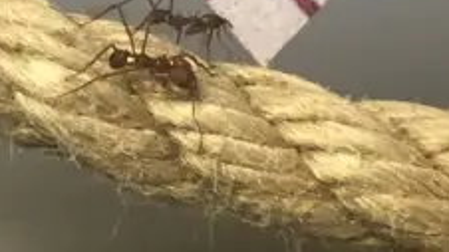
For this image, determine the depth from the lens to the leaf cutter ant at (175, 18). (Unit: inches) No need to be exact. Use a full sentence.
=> From where the picture was taken, the leaf cutter ant at (175, 18) is about 8 in away.
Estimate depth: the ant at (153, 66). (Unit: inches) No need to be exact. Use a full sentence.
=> The camera sees the ant at (153, 66) at a depth of 6 in.
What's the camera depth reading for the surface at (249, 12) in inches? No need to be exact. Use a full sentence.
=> The image puts the surface at (249, 12) at a depth of 8 in.
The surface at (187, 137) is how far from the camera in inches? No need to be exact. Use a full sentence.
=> Measured from the camera, the surface at (187, 137) is 6 in away.
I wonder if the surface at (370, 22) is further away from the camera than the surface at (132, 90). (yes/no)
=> yes
